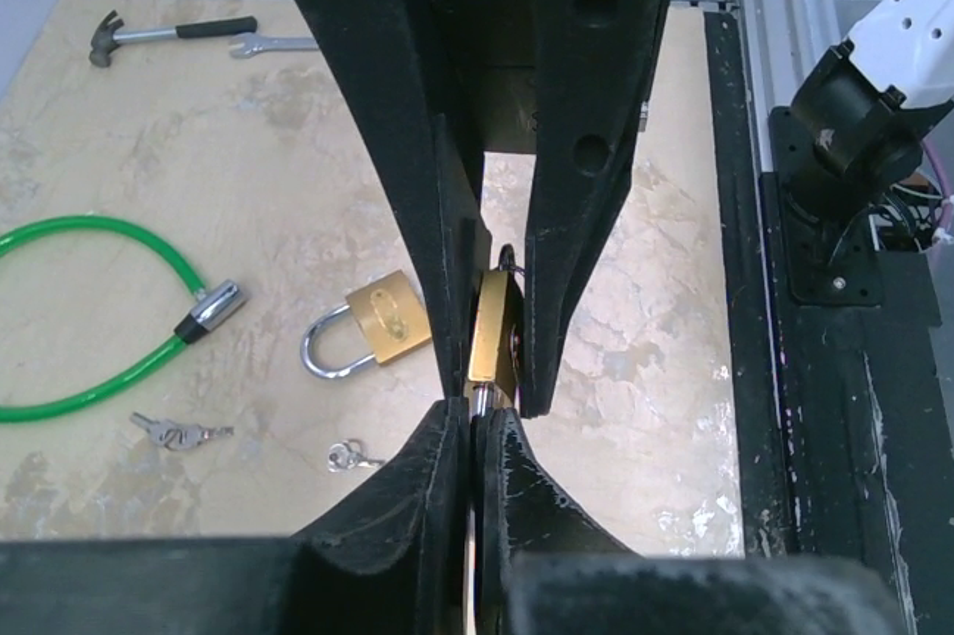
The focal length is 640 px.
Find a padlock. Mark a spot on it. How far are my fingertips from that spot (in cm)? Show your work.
Where the fingertips would meet: at (479, 418), depth ≈ 14.8 cm
Padlock: at (384, 306), depth ≈ 49.6 cm
Ahead = object depth − fingertip depth = 49.6 − 14.8 = 34.8 cm
Right of the fingertips ≈ -9.1 cm
Down from the fingertips ≈ -2.9 cm
Straight-line distance = √(ahead² + right² + down²) = √(34.8² + (-9.1)² + (-2.9)²) = 36.1 cm
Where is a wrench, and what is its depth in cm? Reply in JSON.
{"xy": [253, 44], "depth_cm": 64.7}
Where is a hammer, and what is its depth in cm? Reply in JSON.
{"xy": [106, 38], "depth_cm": 64.8}
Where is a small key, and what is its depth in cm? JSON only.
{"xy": [180, 435], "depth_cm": 47.1}
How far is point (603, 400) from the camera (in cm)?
47.5
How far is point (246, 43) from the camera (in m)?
0.65
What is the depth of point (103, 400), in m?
0.49
